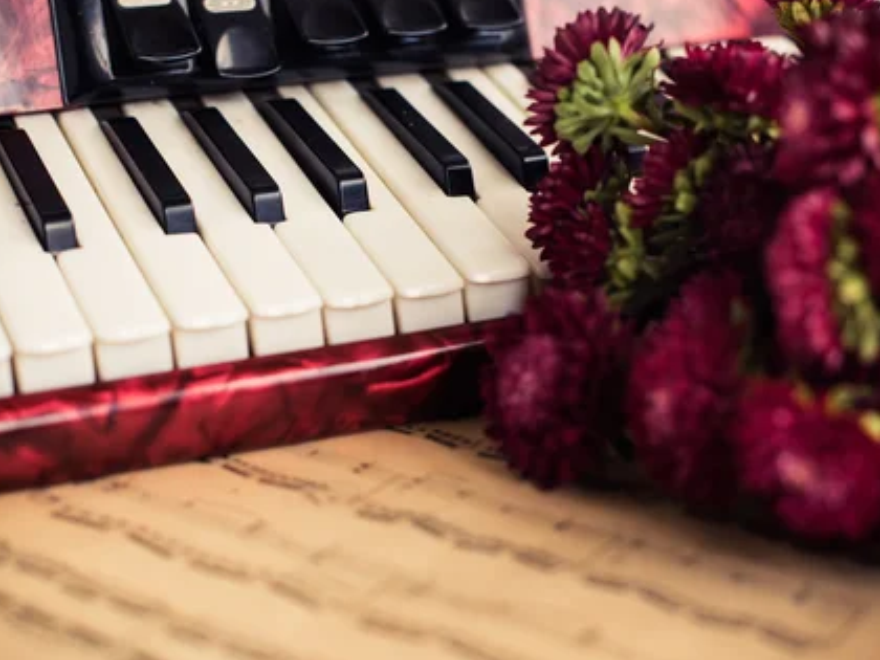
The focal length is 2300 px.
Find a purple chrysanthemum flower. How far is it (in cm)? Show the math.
Location: (690, 390)
Edge pixels: (677, 495), (705, 273)
Size in pixels = √((705 − 677)² + (495 − 273)²) = 224 px
Actual size ≈ 4.6 cm
Depth = focal length × actual size / size in pixels = 2300 × 4.6 / 224 = 47.2 cm
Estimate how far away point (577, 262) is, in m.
0.53
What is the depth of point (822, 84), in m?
0.46
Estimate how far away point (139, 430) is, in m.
0.53
